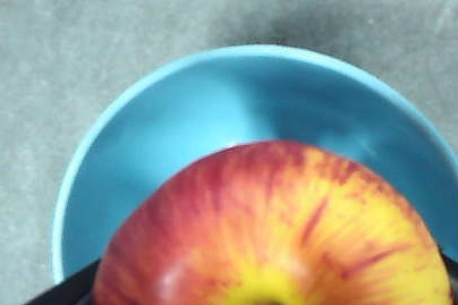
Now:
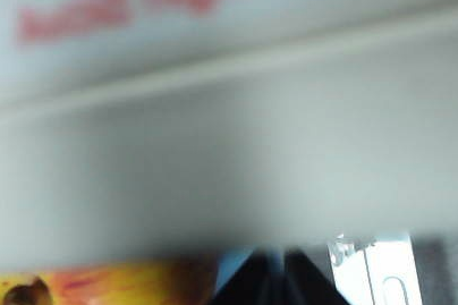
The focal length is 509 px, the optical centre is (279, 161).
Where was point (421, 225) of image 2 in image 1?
out of view
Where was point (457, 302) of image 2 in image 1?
out of view
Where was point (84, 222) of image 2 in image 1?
out of view
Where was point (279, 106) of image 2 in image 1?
out of view
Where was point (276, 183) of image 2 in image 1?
out of view
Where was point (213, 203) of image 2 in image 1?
out of view
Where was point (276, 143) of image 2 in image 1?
out of view
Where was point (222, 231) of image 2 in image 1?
out of view
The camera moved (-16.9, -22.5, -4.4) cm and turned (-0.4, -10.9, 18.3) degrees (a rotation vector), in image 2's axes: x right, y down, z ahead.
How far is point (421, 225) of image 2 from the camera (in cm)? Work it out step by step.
In image 1: out of view, so can't triangulate
Depth by eye ≈ 7.9 cm
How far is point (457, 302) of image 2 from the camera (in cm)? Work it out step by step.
In image 1: out of view, so can't triangulate
Depth by eye ≈ 23.7 cm
